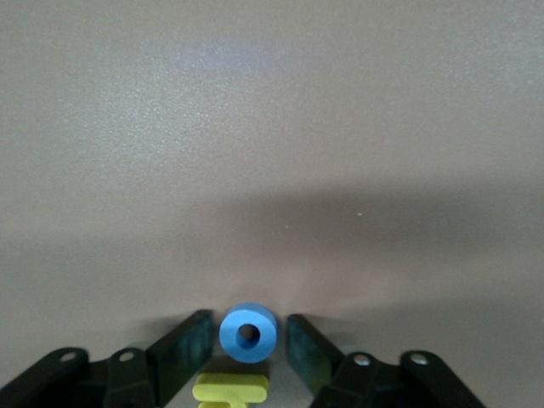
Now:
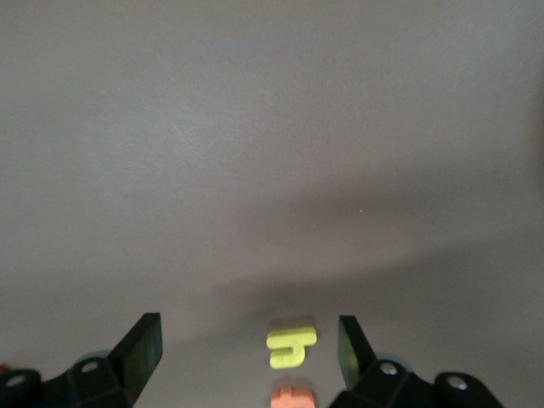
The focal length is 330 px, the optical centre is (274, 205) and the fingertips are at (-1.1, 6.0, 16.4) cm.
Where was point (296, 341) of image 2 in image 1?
[236, 395]
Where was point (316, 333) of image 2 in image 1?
[267, 385]
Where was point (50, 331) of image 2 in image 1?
out of view
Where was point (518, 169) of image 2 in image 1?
out of view
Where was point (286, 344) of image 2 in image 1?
[221, 398]
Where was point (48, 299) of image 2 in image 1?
out of view
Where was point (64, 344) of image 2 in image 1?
out of view
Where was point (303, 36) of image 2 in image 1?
out of view
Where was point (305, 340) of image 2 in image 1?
[250, 395]
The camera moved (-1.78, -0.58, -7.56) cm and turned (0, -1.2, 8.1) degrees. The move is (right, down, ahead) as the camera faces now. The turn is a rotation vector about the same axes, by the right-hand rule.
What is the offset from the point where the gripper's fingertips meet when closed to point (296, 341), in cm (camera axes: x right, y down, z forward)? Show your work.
Same point in image 1: (236, 395)
Lens distortion: small
Without the rotation = (236, 395) rotated by (0, 1.2, -8.1) degrees = (270, 398)
Shift in y = 398 - 341 = 57 px
Pixels from centre = 398 - 205 = 193 px
Depth = (focal length × move down - pixels from centre × move ahead) / shift = (330 × (-0.58) - 193 × (-7.56)) / 57 = (-191.4 - (-1459.08)) / 57 = 1267.68 / 57 = 22.2 cm
Right of the camera = (x - centre x) × depth / focal length = (296 - 274) × 22.2 / 330 = 1.5 cm
Down from the camera = (y - centre y) × depth / focal length = (341 - 205) × 22.2 / 330 = 9.1 cm
Offset = (right, down, depth) - fingertips = (1.5, 9.1, 22.2) - (-1.1, 6.0, 16.4) = (2.6, 3.1, 5.8) cm
Is that point where the fingertips would close? no
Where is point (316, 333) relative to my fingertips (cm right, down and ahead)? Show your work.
Same point in image 1: (267, 385)
Lens distortion: small
Without the rotation = (267, 385) rotated by (0, 1.2, -8.1) degrees = (299, 384)
Shift in y = 384 - 333 = 51 px
Pixels from centre = 384 - 205 = 179 px
Depth = (focal length × move down - pixels from centre × move ahead) / shift = (330 × (-0.58) - 179 × (-7.56)) / 51 = (-191.4 - (-1353.24)) / 51 = 1161.84 / 51 = 22.8 cm
Right of the camera = (x - centre x) × depth / focal length = (316 - 274) × 22.8 / 330 = 2.9 cm
Down from the camera = (y - centre y) × depth / focal length = (333 - 205) × 22.8 / 330 = 8.8 cm
Offset = (right, down, depth) - fingertips = (2.9, 8.8, 22.8) - (-1.1, 6.0, 16.4) = (4.0, 2.8, 6.4) cm
Is that point where the fingertips would close? no
